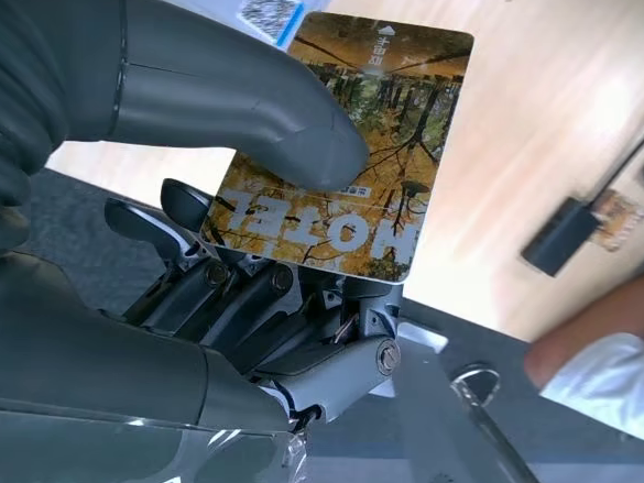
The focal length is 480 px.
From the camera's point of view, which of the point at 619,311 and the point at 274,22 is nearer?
the point at 274,22

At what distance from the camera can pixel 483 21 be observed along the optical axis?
0.286 m

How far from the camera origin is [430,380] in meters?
1.492

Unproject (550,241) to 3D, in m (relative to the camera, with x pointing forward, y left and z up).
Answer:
(0.398, -0.199, 0.000)

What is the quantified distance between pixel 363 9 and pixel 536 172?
0.641ft

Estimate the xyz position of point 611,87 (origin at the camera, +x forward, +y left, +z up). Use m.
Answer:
(0.344, -0.219, 0.117)

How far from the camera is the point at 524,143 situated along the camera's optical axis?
0.346m

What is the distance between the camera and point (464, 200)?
35.5cm

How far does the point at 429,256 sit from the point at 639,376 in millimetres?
255

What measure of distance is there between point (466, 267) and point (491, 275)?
3.5cm

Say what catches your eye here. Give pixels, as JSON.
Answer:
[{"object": "card", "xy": [401, 150]}]

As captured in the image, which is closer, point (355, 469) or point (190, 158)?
point (190, 158)

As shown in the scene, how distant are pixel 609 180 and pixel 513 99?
0.484ft

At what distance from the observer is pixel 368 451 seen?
72.98 inches

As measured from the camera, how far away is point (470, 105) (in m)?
0.312

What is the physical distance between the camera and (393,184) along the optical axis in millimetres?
123

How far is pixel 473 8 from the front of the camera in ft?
0.916

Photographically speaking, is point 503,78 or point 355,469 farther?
point 355,469
